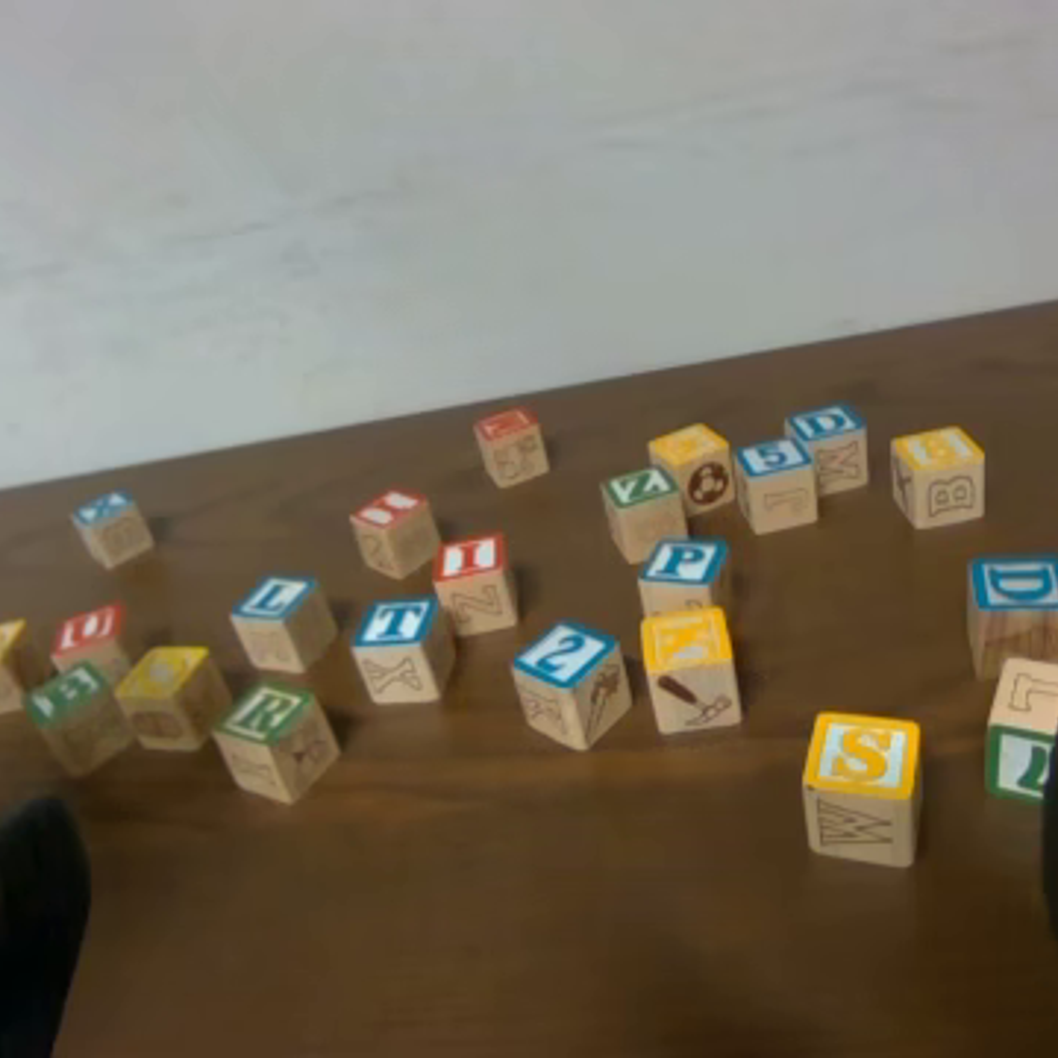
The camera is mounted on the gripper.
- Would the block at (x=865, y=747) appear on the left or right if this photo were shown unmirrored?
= right
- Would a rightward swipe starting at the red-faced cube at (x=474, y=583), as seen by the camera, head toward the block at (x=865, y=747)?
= yes
